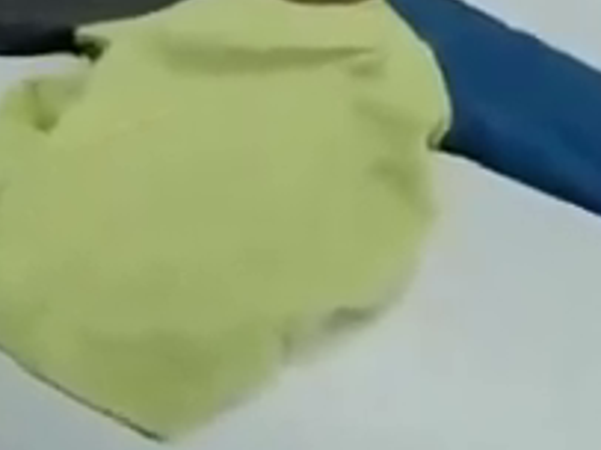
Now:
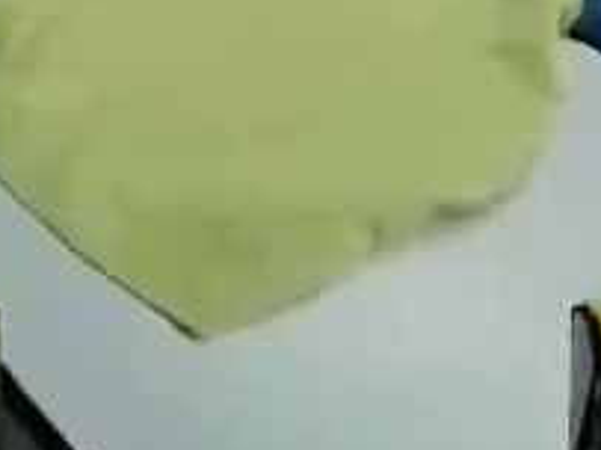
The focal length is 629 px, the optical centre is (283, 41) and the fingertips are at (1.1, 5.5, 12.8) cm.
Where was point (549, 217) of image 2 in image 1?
[435, 312]
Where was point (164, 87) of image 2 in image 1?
[103, 239]
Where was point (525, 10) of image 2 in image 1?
[399, 132]
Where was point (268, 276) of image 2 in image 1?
[211, 383]
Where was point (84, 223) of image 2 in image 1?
[53, 358]
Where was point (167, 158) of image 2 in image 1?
[114, 299]
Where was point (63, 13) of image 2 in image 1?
[8, 179]
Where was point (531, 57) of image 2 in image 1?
[406, 175]
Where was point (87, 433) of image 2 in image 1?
out of view
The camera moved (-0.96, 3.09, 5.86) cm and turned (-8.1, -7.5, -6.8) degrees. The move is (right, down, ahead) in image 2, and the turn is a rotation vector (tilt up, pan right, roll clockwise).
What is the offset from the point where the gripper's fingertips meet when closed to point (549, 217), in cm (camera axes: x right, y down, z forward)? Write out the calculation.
Match in image 1: (435, 312)
Lens distortion: too large to triangulate
Depth by eye: about 22.7 cm
Right of the camera: about 10.6 cm
Down from the camera: about 7.0 cm
From the fingertips = (right, down, depth) - fingertips = (10.6, 7.0, 22.7) - (1.1, 5.5, 12.8) = (9.5, 1.5, 9.9) cm
Between the fingers? no
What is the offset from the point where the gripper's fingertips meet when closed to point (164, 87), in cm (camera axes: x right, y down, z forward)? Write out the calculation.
Match in image 1: (103, 239)
Lens distortion: too large to triangulate
Depth by eye: about 29.4 cm
Right of the camera = (x - centre x) * depth / focal length = (164 - 283) * 29.4 / 629 = -5.6 cm
Down from the camera = (y - centre y) * depth / focal length = (87 - 41) * 29.4 / 629 = 2.2 cm
From the fingertips = (right, down, depth) - fingertips = (-5.6, 2.2, 29.4) - (1.1, 5.5, 12.8) = (-6.7, -3.3, 16.6) cm
Between the fingers? no
